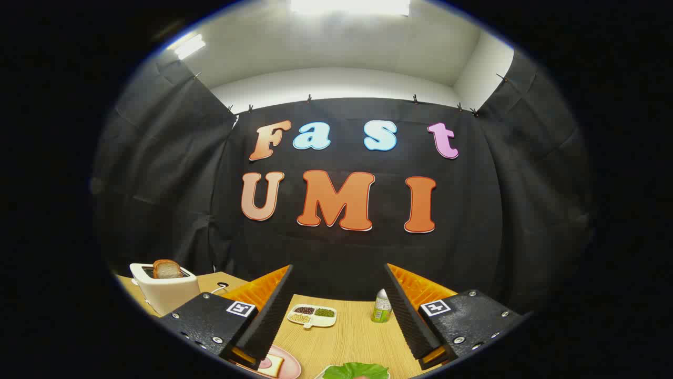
(1) Find the real distance, not the image one, between pixel x=247, y=149 and pixel x=332, y=91.
Solution: 91.4 centimeters
(2) Quick one: depth of pixel x=247, y=149?
Solution: About 104.8 centimeters from the camera.
(3) Which is at less depth: pixel x=254, y=299 or pixel x=247, y=150?
Solution: It looks like pixel x=254, y=299 is nearer.
(4) How far is pixel x=319, y=148 to pixel x=247, y=150?
Solution: The distance is about 54.7 centimeters.
(5) Estimate how far from the lens pixel x=332, y=91 is.
Solution: The depth is 125.0 centimeters.
(6) how far apart pixel x=467, y=272 and pixel x=254, y=299
Solution: Around 95.4 centimeters.
(7) hey which is further back, pixel x=362, y=100 or pixel x=467, y=272
Solution: It would be pixel x=362, y=100.
